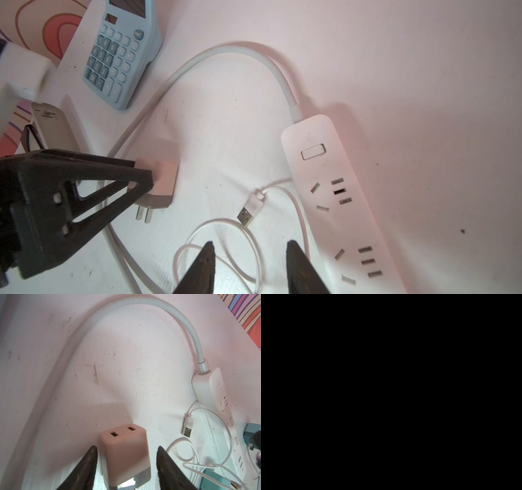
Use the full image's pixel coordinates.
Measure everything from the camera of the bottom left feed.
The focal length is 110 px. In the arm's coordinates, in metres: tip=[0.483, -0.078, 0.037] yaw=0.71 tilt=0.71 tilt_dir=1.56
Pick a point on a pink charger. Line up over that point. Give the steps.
Pink charger: pixel (124, 456)
Going straight down, the gripper lands at: (125, 452)
Offset right in the picture ≈ -0.003 m
Offset up in the picture ≈ -0.002 m
Picture right, in the arm's axes = (cos(yaw), sin(yaw)) = (cos(0.71), sin(0.71)) = (0.758, 0.652)
Picture up, in the arm's axes = (-sin(yaw), cos(yaw)) = (-0.652, 0.758)
Move = offset right · picture right + offset up · picture up = -0.003 · (0.758, 0.652) + (-0.002) · (-0.652, 0.758) = (-0.001, -0.003) m
Goal = tip + move = (0.483, -0.078) + (-0.001, -0.003) = (0.482, -0.081) m
Length of the move = √((-0.001)² + (-0.003)²) = 0.003 m
Lined up before the move (within 0.02 m)? 0.003 < 0.02, so yes
